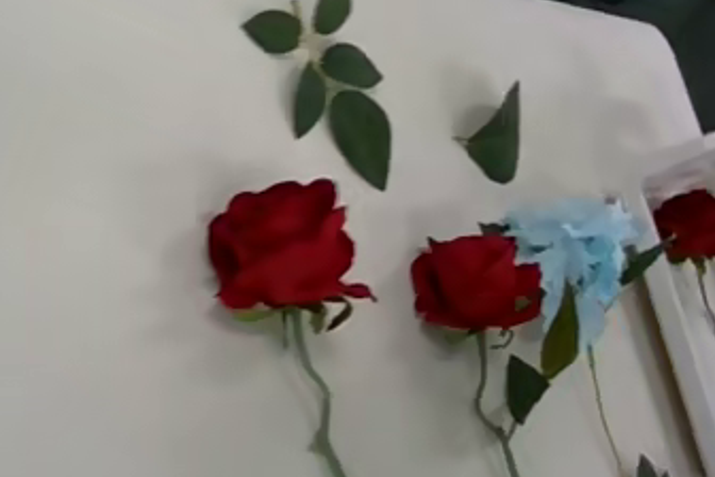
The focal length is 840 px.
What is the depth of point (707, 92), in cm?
381.0
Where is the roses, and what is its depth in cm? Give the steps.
Position in the image: (284, 248)
Opposite edges: (209, 259), (349, 237)
Apparent span = √((349 − 209)² + (259 − 237)²) = 142 px
Actual span ≈ 7.8 cm
Distance = focal length × actual span / apparent span = 840 × 7.8 / 142 = 46.1 cm
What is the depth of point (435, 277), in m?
0.577
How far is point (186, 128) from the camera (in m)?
0.482
